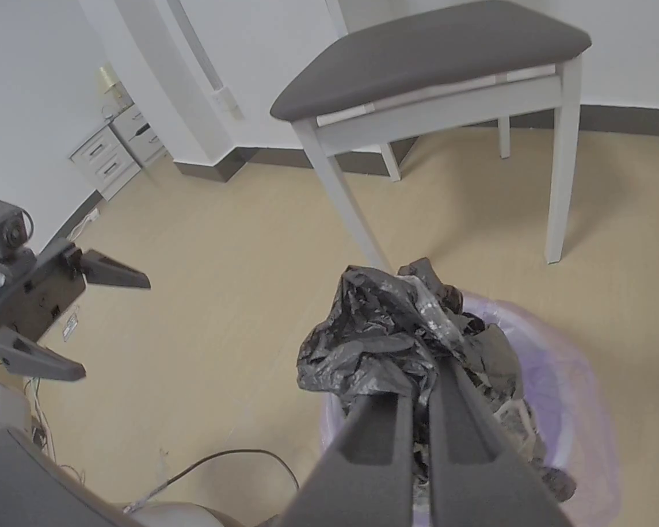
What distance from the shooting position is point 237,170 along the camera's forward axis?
1345 mm

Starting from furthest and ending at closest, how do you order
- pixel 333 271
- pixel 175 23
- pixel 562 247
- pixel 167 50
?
1. pixel 167 50
2. pixel 175 23
3. pixel 333 271
4. pixel 562 247

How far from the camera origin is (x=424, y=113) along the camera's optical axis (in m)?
0.299

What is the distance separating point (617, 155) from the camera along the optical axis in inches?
19.75

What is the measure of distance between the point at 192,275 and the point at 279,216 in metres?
0.351

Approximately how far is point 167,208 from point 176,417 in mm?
1073

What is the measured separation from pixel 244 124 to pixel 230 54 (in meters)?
0.308

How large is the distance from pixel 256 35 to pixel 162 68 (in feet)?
1.737

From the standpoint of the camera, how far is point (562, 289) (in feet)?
1.456

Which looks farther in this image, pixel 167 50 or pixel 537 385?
pixel 167 50

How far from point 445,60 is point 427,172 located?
58.9cm

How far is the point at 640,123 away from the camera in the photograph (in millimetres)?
460

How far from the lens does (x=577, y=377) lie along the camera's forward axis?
199 mm

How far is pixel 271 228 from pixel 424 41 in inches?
29.23

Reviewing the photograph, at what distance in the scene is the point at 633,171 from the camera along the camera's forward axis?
1.496ft

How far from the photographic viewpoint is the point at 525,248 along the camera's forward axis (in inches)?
20.65

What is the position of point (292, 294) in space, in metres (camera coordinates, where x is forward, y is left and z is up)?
(0.753, 0.091, -0.075)

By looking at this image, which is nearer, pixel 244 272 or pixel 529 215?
pixel 529 215

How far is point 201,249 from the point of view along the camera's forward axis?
1073 millimetres

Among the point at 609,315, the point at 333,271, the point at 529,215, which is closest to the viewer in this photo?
the point at 609,315

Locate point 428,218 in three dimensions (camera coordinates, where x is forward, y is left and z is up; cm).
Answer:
(69.6, -23.9, 10.6)

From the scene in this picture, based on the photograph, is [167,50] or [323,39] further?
[167,50]

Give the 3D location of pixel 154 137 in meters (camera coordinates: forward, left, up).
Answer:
(2.175, 1.444, 0.906)
